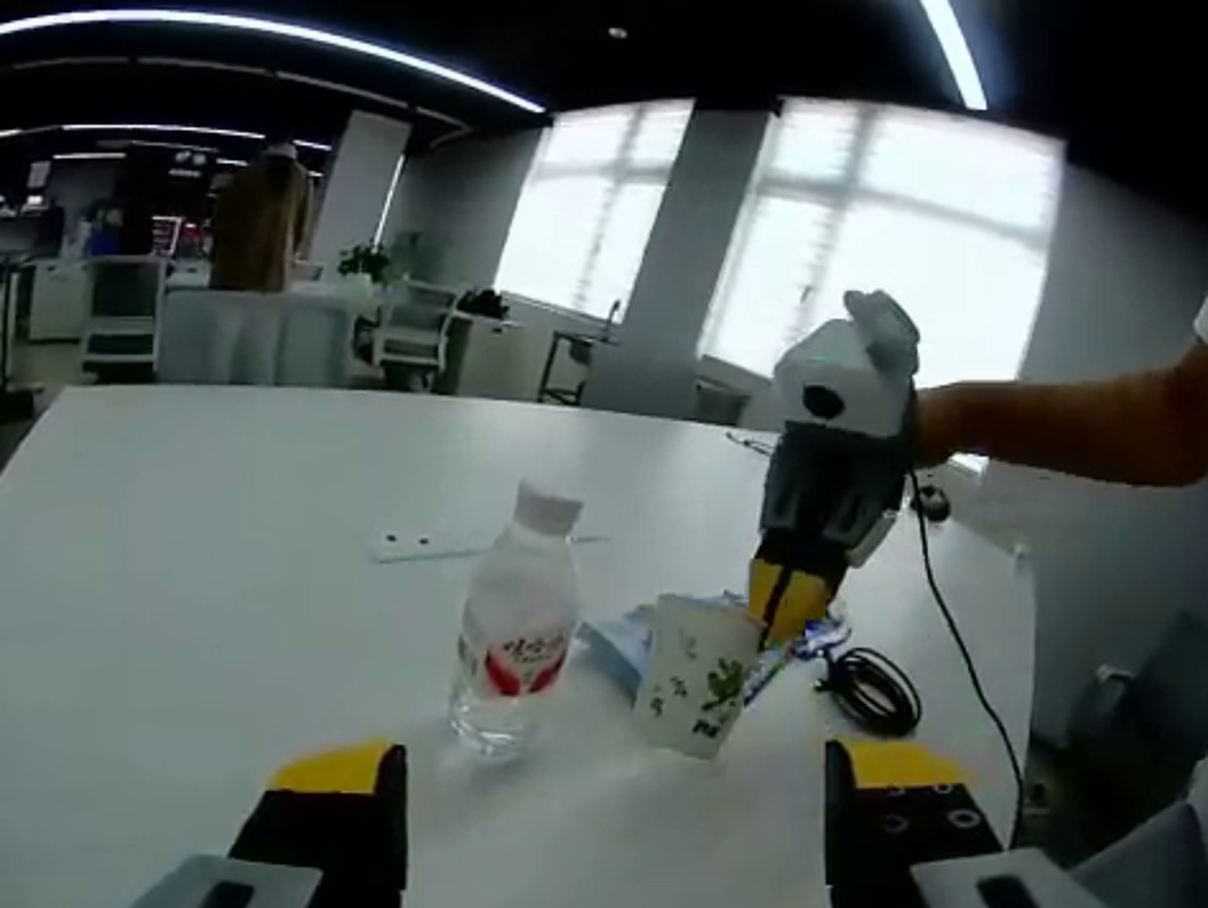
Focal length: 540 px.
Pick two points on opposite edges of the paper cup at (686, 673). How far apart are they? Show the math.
Real size ≈ 6.1 cm
Opposite edges: (648, 665), (743, 686)
Size in pixels = √((743 − 648)² + (686 − 665)²) = 97 px
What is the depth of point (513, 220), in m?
4.255
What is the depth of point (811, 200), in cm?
246.9
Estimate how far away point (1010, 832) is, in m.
0.315
